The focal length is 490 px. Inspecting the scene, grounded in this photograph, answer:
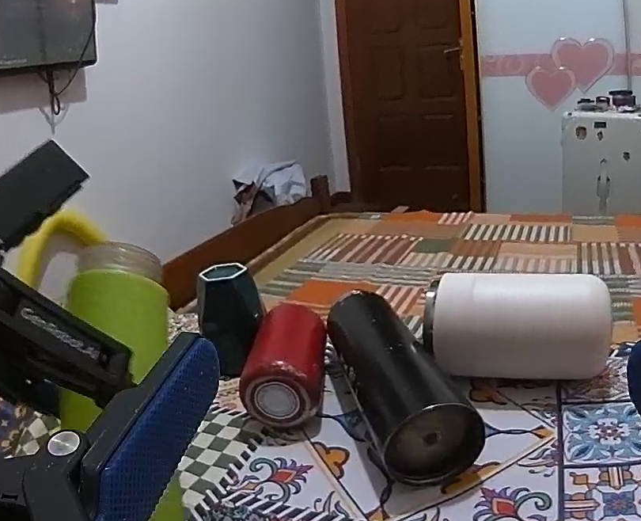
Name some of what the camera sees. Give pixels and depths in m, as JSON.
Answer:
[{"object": "red can", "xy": [285, 365], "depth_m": 0.335}, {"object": "black flask", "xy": [403, 391], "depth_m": 0.274}]

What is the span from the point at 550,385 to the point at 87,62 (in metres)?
1.498

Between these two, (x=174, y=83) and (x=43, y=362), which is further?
(x=174, y=83)

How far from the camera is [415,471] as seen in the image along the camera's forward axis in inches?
10.84

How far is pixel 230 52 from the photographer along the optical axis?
208.6cm

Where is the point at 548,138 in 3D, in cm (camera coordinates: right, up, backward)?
(101.8, 54.4, -197.9)

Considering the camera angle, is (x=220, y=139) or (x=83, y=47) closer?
(x=83, y=47)

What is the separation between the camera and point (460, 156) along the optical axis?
2.754 metres

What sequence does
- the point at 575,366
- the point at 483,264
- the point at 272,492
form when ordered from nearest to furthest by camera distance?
1. the point at 272,492
2. the point at 575,366
3. the point at 483,264

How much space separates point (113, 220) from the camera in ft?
5.191

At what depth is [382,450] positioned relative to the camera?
261 millimetres

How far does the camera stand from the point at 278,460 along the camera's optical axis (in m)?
0.318

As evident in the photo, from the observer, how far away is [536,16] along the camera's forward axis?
5.934 feet

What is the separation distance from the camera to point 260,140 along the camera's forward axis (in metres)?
2.375

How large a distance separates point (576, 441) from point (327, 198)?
1437mm

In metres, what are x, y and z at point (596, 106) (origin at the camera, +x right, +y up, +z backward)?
(1.058, 0.590, -1.611)

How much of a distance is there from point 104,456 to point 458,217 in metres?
1.432

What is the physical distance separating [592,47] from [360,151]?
1626mm
